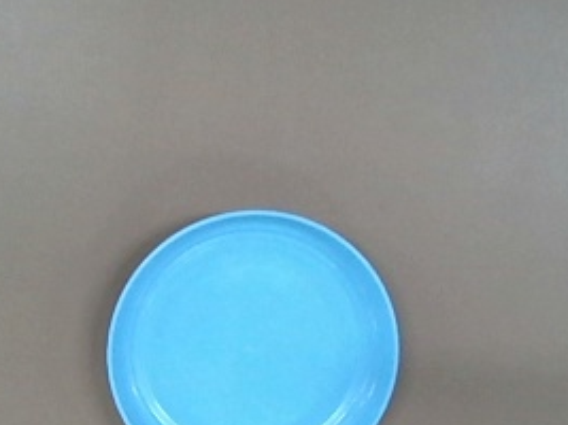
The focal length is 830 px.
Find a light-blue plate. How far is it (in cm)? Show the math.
Location: (254, 328)
Opposite edges: (109, 352), (398, 352)
Size in the image = 398 - 109 = 289 px
True size ~ 19.8 cm
Distance from the camera = focal length * true size / size in the image = 830 * 19.8 / 289 = 56.9 cm
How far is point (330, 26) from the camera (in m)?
0.545
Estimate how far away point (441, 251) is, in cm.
57.9
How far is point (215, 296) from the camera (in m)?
0.565
